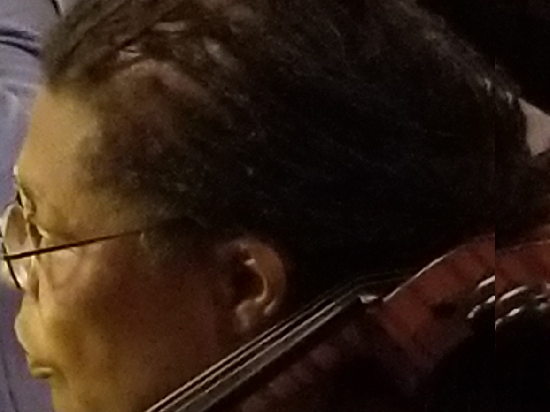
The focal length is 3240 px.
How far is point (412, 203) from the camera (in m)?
2.021
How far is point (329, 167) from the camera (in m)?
2.014
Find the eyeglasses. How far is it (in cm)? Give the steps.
Pixel: (34, 246)
Edges: (2, 247), (180, 220)
Size in pixels = sqrt((180 - 2)^2 + (247 - 220)^2) = 180 px
True size ≈ 11.9 cm
Distance from the camera = focal length * true size / size in pixels = 3240 * 11.9 / 180 = 214.2 cm
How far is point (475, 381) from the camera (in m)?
2.001
